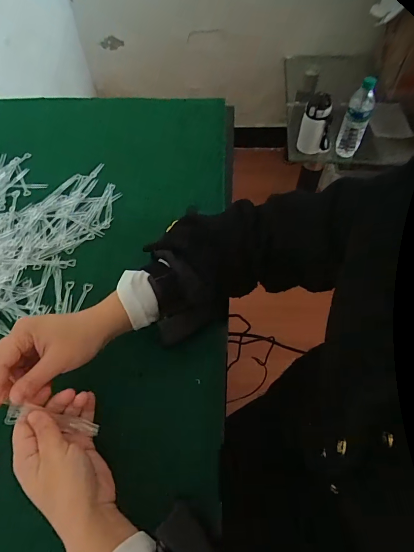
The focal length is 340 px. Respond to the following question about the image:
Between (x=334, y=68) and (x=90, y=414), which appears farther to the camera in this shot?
(x=334, y=68)

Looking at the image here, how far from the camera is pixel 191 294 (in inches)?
14.98

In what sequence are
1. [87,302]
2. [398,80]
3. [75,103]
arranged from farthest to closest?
[398,80] → [75,103] → [87,302]

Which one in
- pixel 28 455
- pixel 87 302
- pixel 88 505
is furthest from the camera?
pixel 87 302

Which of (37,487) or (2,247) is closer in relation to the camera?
(37,487)

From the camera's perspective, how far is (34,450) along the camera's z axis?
0.983 feet

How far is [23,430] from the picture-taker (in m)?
0.31

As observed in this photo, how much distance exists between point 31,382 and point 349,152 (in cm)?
102.1

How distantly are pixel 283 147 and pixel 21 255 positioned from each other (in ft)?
4.92

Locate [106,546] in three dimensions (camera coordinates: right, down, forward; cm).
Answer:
(-7.9, 21.2, 26.7)

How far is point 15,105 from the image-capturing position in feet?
2.30

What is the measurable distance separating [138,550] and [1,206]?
1.644 ft

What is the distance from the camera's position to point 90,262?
478mm

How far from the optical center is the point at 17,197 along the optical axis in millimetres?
544

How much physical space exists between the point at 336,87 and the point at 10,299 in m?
1.29

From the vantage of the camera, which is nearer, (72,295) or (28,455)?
(28,455)

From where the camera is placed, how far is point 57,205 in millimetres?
526

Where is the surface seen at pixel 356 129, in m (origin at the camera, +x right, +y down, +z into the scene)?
(0.413, -0.406, 0.945)

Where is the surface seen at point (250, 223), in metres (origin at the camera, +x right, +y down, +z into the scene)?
(0.057, -0.069, 0.450)

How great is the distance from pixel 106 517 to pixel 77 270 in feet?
0.97

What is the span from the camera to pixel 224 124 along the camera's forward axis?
731 mm

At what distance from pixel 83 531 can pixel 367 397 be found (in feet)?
1.34

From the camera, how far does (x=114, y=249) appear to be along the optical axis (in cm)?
49.3
